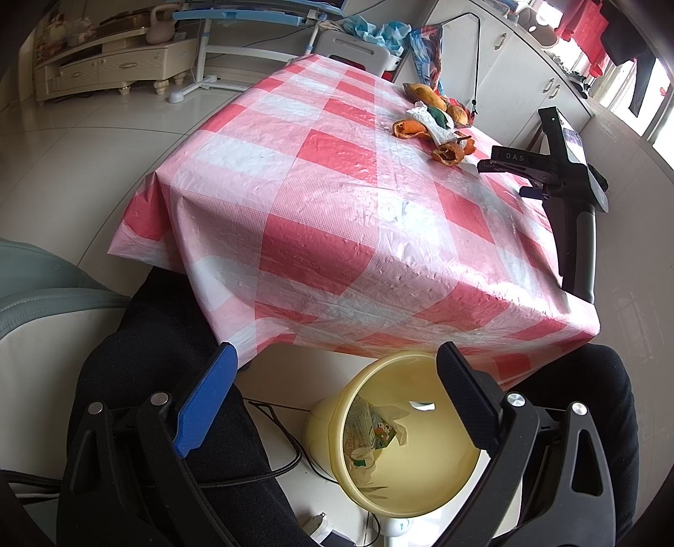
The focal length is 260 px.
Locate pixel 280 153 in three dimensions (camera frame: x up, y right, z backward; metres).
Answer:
(0.074, -0.033, -0.144)

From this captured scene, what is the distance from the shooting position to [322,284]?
0.512 ft

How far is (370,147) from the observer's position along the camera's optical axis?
19.4 centimetres

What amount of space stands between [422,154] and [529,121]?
4.819 ft

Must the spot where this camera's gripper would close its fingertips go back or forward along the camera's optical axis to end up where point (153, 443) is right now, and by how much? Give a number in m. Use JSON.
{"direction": "back", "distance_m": 0.085}

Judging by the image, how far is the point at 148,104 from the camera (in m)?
0.825

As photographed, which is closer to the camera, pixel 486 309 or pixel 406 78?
pixel 486 309

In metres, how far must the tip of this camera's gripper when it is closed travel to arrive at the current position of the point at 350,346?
0.161

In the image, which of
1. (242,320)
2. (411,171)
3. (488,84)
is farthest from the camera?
(488,84)

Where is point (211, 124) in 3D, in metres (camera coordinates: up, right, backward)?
(0.101, -0.083, -0.139)

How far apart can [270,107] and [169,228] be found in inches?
5.09

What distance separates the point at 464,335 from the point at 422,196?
12.2cm

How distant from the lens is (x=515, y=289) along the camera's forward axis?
15.8 centimetres

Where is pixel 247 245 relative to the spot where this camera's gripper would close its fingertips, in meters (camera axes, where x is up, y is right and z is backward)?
(0.050, -0.047, -0.004)

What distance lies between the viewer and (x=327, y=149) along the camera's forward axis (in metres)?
0.167

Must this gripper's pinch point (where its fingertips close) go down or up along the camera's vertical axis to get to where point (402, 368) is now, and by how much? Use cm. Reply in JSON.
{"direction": "down", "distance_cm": 9.5}

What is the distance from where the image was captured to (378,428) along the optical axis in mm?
404

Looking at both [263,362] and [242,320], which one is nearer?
[242,320]

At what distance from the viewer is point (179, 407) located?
6.4cm

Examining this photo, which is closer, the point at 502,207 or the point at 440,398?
the point at 502,207

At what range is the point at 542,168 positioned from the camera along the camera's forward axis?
17.8 centimetres

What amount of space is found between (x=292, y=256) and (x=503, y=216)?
0.733ft

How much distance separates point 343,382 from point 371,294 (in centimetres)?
40.0

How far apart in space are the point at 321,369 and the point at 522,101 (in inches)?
62.57

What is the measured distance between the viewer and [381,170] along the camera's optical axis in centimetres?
17.6

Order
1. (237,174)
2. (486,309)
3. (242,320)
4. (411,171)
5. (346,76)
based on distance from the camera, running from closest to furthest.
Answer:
1. (237,174)
2. (486,309)
3. (411,171)
4. (242,320)
5. (346,76)

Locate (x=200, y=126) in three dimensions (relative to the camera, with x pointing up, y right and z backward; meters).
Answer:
(0.099, -0.091, -0.138)
